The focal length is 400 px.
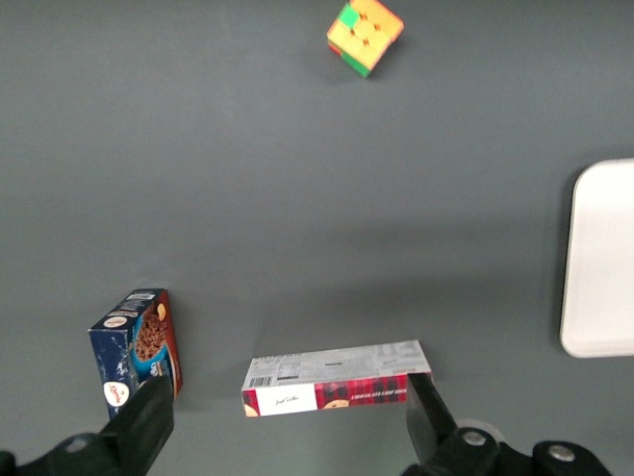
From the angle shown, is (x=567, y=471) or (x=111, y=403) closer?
(x=567, y=471)

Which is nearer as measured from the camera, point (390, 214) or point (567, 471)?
point (567, 471)

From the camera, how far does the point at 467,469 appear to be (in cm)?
9.0

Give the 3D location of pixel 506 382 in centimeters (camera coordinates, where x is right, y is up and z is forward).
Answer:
(27.4, -21.0, 57.8)

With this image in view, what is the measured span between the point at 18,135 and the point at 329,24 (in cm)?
40.3

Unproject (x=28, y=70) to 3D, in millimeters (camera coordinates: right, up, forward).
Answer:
(-342, 199, 480)

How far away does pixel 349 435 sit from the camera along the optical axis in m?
0.605

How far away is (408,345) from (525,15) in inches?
16.71

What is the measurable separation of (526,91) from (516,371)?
37.9 cm

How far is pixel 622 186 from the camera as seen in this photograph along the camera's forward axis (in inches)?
19.75

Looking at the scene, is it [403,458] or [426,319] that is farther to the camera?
[403,458]

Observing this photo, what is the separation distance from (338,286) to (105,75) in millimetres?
388

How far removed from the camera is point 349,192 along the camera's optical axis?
513 mm

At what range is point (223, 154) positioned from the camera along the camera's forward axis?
503 mm

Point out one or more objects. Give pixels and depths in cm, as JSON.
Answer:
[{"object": "red box", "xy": [333, 379], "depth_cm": 49.4}]

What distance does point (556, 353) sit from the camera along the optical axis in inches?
22.24

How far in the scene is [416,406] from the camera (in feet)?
0.421

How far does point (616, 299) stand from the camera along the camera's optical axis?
0.539 m
